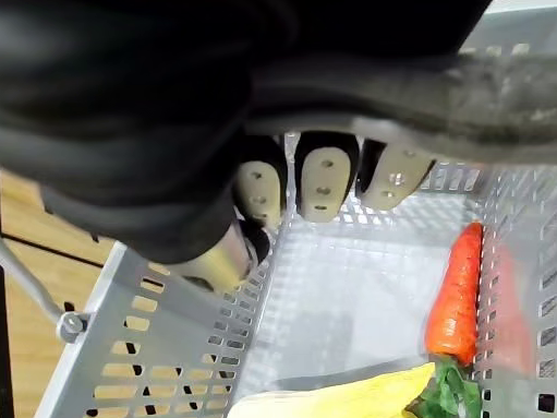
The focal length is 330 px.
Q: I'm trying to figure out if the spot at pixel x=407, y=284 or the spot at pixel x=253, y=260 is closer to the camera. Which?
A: The spot at pixel x=253, y=260
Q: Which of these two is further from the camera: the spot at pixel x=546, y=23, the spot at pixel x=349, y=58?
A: The spot at pixel x=546, y=23
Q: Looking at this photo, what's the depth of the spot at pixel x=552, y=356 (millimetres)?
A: 128 millimetres
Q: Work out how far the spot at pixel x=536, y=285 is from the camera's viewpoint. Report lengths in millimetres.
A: 154 millimetres
